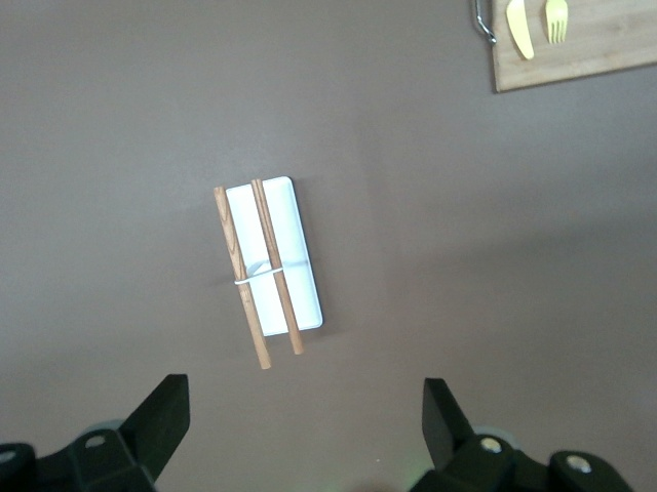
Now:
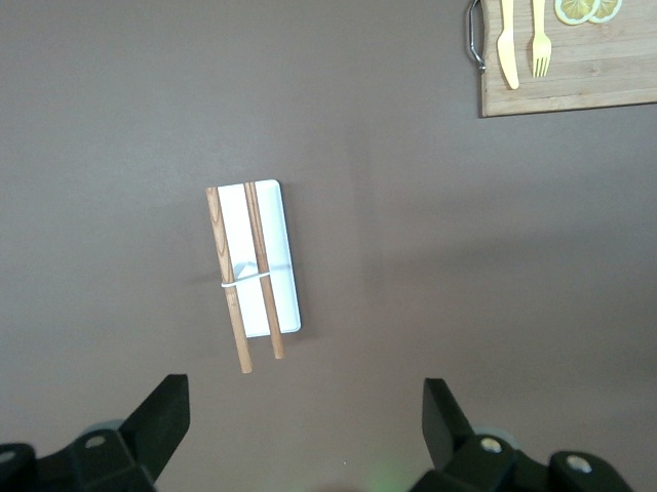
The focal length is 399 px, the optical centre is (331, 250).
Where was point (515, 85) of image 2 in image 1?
[530, 54]
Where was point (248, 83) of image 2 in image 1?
[254, 83]
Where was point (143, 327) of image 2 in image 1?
[171, 329]
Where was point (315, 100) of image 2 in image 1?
[321, 93]
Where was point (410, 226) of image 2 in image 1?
[427, 213]
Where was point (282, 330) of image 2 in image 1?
[302, 326]
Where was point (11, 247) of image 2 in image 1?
[51, 259]
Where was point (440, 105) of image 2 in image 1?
[450, 84]
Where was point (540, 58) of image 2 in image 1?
[555, 22]
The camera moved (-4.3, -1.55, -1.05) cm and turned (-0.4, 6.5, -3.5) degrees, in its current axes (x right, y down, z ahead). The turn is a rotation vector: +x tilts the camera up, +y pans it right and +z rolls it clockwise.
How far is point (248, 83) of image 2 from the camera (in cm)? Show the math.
In image 1: (254, 83)
Lens distortion: small
Corrected for the turn = (254, 83) rotated by (0.4, -6.5, 3.5) degrees = (216, 69)
Disparity in x = 216 - 248 = -32 px
Pixels from centre = 216 - 331 = -115 px
Depth = (focal length * move right - pixels from centre * move ahead) / disparity = (399 * (-4.3) - (-115) * (-1.05)) / (-32) = (-1715.7 - 120.75) / (-32) = -1836.45 / (-32) = 57.4 cm
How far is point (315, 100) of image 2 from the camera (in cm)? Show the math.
In image 1: (321, 93)
Lens distortion: small
Corrected for the turn = (321, 93) rotated by (0.4, -6.5, 3.5) degrees = (285, 87)
Disparity in x = 285 - 315 = -30 px
Pixels from centre = 285 - 331 = -46 px
Depth = (focal length * move right - pixels from centre * move ahead) / disparity = (399 * (-4.3) - (-46) * (-1.05)) / (-30) = (-1715.7 - 48.3) / (-30) = -1764 / (-30) = 58.8 cm
